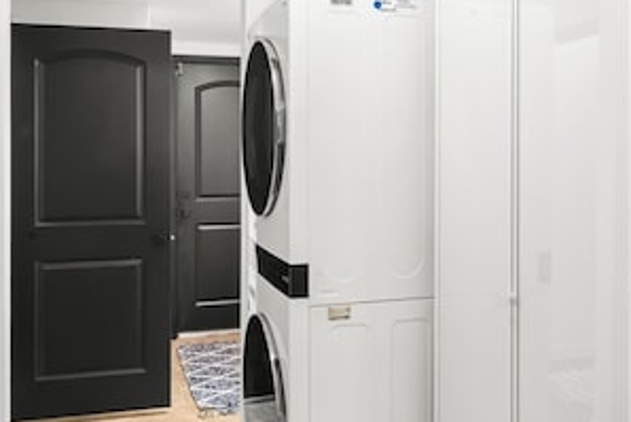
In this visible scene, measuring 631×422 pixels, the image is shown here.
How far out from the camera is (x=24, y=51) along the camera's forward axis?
4.00m

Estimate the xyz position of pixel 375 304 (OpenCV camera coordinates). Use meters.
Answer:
(0.18, 0.27, 2.18)

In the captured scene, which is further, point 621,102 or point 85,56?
point 85,56

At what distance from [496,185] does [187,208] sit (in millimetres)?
4491

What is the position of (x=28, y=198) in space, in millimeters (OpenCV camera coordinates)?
(-1487, -57, 3994)

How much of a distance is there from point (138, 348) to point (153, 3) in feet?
6.71

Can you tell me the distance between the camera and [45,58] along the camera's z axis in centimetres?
403

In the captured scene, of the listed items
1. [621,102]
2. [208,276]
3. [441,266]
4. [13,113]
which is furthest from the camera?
[208,276]

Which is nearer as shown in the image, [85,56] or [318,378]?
[318,378]

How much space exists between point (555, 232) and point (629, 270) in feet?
0.83

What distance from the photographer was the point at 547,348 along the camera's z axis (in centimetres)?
161

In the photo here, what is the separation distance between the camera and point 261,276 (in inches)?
97.2

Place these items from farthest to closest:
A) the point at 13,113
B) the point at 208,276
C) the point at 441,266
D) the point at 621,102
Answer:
1. the point at 208,276
2. the point at 13,113
3. the point at 441,266
4. the point at 621,102

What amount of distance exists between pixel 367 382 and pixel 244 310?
947 millimetres

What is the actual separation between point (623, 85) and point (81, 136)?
3.25m

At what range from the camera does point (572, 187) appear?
60.1 inches

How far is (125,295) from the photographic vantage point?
4.16 metres

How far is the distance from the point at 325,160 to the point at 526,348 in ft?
2.54

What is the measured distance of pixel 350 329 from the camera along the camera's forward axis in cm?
215

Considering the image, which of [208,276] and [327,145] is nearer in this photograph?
[327,145]

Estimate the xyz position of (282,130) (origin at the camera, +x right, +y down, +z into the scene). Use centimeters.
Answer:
(-9, -22, 213)

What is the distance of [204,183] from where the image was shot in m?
6.09

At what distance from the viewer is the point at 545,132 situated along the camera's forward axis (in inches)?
64.0
